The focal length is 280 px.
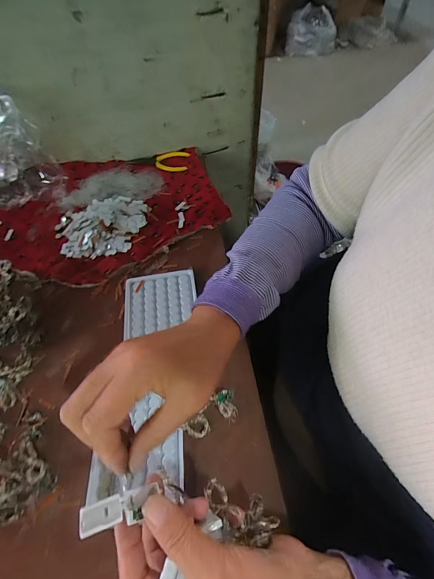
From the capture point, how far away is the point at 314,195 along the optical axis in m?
0.32

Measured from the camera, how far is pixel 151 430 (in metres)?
0.20

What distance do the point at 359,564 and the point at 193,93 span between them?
614 millimetres

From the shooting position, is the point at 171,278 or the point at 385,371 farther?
the point at 171,278

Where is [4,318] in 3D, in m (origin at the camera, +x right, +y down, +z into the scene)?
(-0.279, 0.038, 0.369)

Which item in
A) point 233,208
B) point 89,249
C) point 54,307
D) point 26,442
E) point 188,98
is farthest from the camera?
point 233,208

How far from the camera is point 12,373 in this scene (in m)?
0.34

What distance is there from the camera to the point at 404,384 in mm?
205

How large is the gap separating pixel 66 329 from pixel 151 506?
0.827ft

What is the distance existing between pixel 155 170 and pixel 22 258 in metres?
0.27

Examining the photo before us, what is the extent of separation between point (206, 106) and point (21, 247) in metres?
0.39

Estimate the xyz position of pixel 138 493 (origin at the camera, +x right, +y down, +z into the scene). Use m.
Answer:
(-0.060, 0.155, 0.215)

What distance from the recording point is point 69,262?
424mm

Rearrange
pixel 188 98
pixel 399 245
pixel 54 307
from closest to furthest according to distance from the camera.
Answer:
pixel 399 245 → pixel 54 307 → pixel 188 98

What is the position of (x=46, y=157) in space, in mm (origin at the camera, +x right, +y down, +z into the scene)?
(-307, -237, 506)

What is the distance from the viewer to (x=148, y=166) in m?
0.54

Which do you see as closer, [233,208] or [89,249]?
[89,249]

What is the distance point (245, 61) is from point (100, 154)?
30.7cm

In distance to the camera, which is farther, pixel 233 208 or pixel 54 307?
pixel 233 208

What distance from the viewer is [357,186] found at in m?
0.28

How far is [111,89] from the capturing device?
1.516ft

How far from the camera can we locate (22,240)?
0.46 metres
